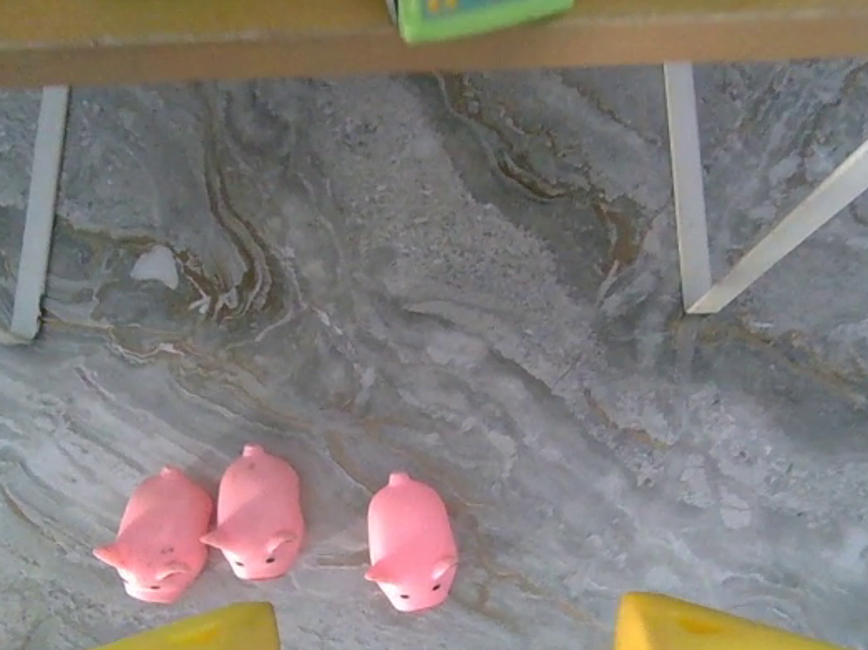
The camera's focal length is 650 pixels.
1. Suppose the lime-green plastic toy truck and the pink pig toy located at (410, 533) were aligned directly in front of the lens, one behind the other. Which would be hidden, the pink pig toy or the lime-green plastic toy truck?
The pink pig toy.
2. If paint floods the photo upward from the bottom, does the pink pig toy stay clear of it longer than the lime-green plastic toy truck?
No.
